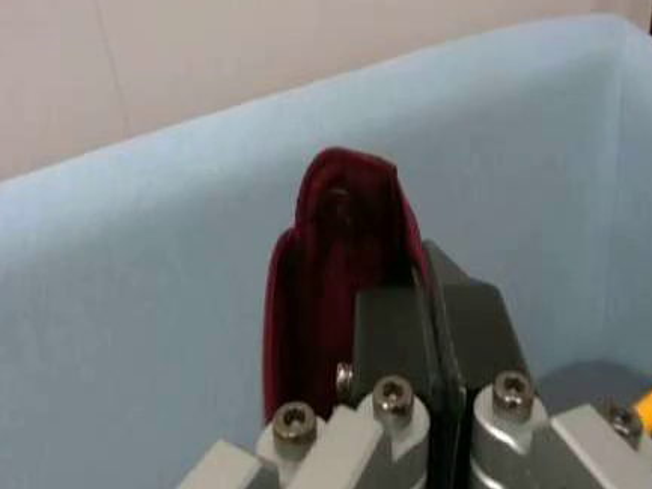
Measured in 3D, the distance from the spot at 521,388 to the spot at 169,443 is 19.6 in.
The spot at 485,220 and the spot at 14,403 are 20.6 in apart.
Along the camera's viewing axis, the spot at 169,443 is 20.6 in out.
